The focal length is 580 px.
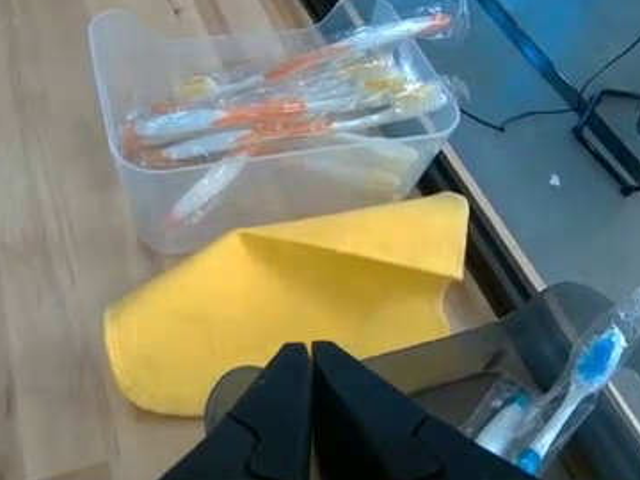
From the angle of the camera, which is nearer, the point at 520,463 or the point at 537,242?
the point at 520,463

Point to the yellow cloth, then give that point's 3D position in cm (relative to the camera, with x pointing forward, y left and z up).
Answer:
[287,306], at (32.3, 1.9, -3.8)

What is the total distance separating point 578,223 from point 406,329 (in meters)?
1.540

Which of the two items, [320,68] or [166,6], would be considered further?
[166,6]

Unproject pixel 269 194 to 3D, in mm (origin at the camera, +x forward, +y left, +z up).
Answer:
(348, 31, 27)

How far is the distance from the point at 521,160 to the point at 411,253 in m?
1.628

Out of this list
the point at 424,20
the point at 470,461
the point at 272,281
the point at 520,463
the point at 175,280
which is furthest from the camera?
the point at 424,20

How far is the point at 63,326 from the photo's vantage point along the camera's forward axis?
11.87 inches

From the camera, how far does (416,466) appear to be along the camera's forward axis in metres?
0.061

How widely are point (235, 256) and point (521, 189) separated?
158.4 cm

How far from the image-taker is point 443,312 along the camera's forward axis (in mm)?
351

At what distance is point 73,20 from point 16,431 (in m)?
0.341

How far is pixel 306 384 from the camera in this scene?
84 millimetres

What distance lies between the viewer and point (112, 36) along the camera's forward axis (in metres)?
0.355

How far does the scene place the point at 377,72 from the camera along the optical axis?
360mm

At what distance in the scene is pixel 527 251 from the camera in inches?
63.31

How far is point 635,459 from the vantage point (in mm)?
281

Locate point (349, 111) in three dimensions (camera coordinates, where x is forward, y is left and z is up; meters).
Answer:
(0.358, -0.017, 0.078)
